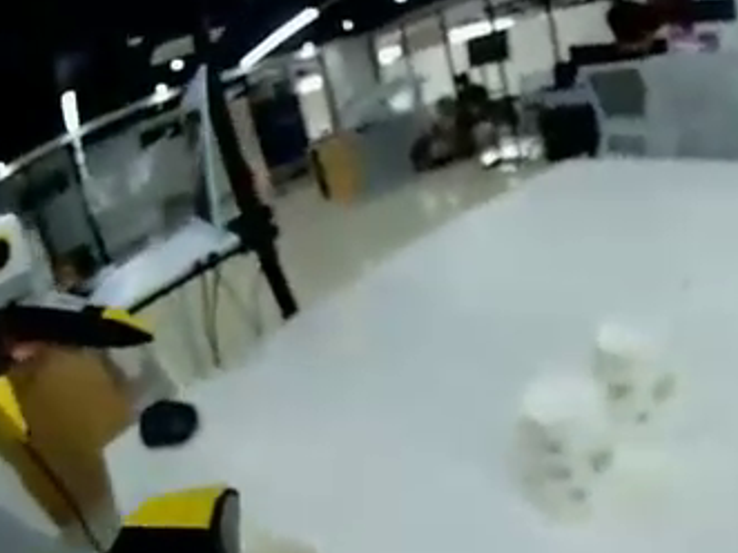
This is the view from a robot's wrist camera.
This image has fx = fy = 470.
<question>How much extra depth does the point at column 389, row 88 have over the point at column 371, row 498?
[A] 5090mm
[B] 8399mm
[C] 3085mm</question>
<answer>A</answer>
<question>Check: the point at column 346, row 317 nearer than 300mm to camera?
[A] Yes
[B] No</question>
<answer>B</answer>
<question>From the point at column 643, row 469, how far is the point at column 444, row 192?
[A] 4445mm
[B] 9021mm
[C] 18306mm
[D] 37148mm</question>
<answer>A</answer>
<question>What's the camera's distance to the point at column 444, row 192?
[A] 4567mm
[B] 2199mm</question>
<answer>A</answer>
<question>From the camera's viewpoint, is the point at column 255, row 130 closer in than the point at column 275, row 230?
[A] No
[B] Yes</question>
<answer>A</answer>
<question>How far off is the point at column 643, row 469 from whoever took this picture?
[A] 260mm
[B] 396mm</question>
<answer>A</answer>
